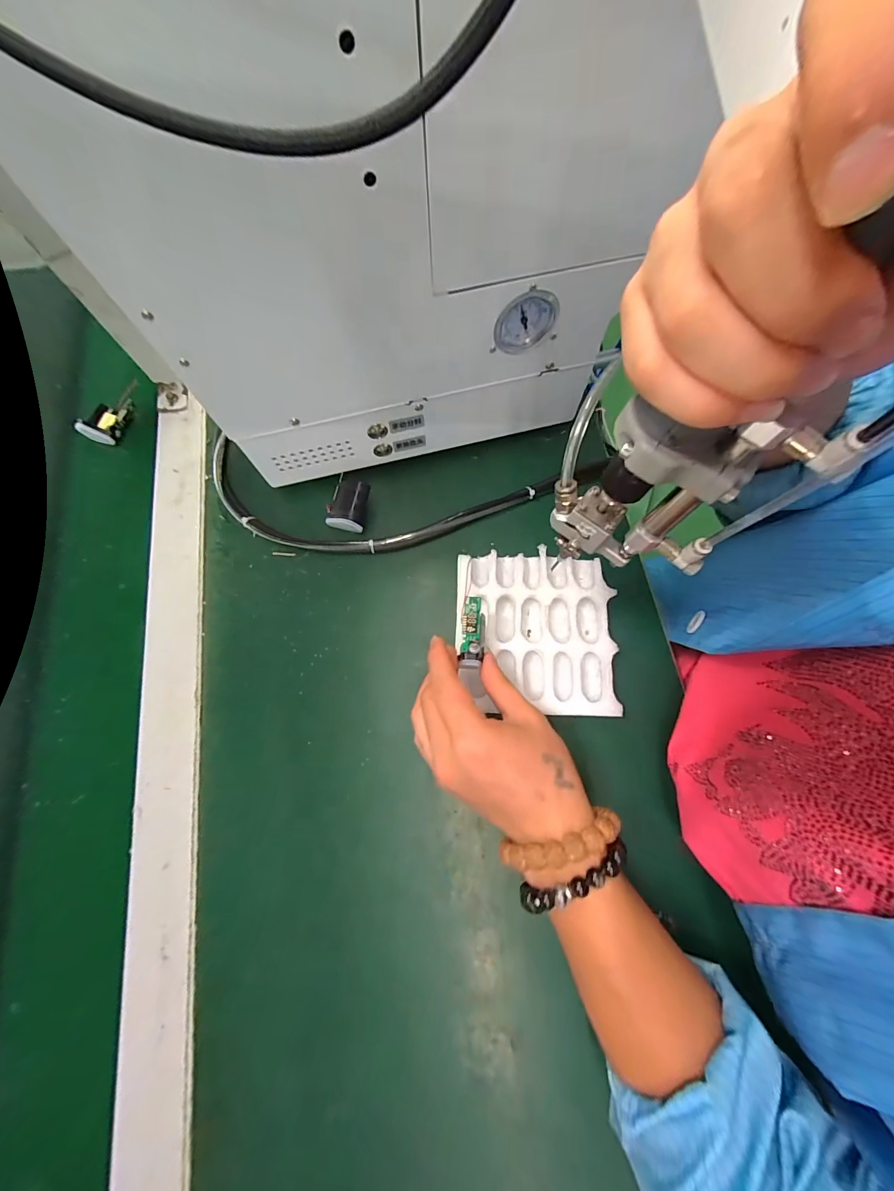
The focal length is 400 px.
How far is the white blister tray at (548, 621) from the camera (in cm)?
33.8
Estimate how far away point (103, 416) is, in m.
0.417
